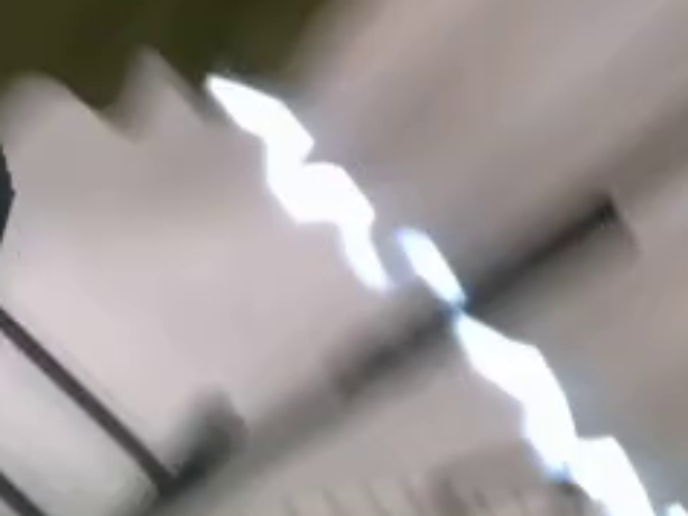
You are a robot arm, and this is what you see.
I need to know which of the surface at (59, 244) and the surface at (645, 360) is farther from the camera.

surface at (645, 360)

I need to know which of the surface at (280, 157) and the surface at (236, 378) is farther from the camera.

surface at (280, 157)

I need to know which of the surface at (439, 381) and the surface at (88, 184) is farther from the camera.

surface at (439, 381)

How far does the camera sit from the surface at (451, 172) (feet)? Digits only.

4.4

